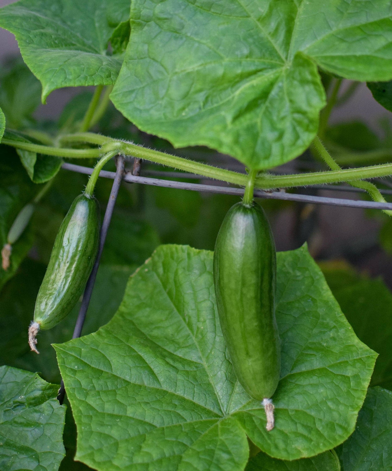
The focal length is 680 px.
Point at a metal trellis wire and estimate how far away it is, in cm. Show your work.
Location: (96, 265)
Edges: (60, 402), (123, 157)
Apparent size = √((123 - 60)² + (402 - 157)²) = 253 px
Physical size ≈ 13.2 cm
Depth = focal length · physical size / apparent size = 680 · 13.2 / 253 = 35.5 cm
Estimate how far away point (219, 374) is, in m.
0.36
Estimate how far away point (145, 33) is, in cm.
32.8
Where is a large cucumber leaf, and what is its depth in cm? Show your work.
Location: (196, 382)
Edges: (67, 386), (375, 356)
Apparent size = √((375 - 67)² + (386 - 356)²) = 309 px
Physical size ≈ 15.7 cm
Depth = focal length · physical size / apparent size = 680 · 15.7 / 309 = 34.6 cm
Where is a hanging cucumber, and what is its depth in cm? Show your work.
Location: (249, 297)
Edges: (249, 175), (268, 429)
Apparent size = √((268 - 249)² + (429 - 175)²) = 255 px
Physical size ≈ 11.9 cm
Depth = focal length · physical size / apparent size = 680 · 11.9 / 255 = 31.7 cm
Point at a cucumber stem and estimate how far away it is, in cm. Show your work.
Location: (96, 173)
Edges: (85, 194), (112, 150)
Apparent size = √((112 - 85)² + (194 - 150)²) = 52 px
Physical size ≈ 2.6 cm
Depth = focal length · physical size / apparent size = 680 · 2.6 / 52 = 34.0 cm
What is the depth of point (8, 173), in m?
0.42
